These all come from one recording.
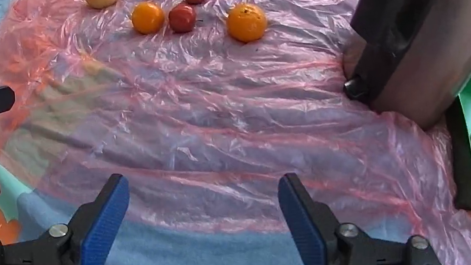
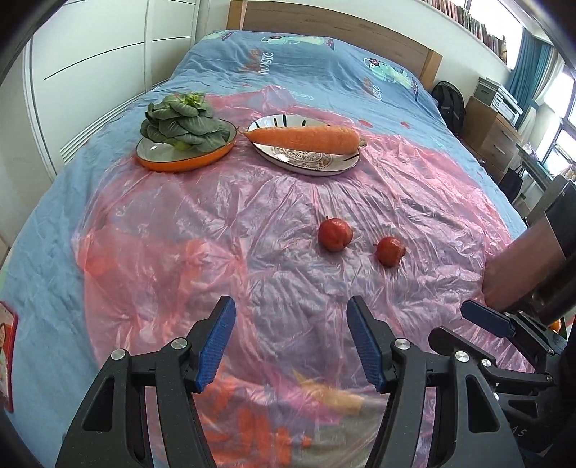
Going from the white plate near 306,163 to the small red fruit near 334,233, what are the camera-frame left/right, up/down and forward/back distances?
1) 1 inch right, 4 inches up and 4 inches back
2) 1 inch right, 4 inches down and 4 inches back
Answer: 2) 1 inch right, 4 inches down and 4 inches back
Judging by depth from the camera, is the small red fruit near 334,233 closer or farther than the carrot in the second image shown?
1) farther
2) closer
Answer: 2) closer
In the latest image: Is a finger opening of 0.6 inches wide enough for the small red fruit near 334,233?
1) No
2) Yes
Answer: 1) No
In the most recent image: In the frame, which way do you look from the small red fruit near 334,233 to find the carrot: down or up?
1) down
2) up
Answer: 2) up
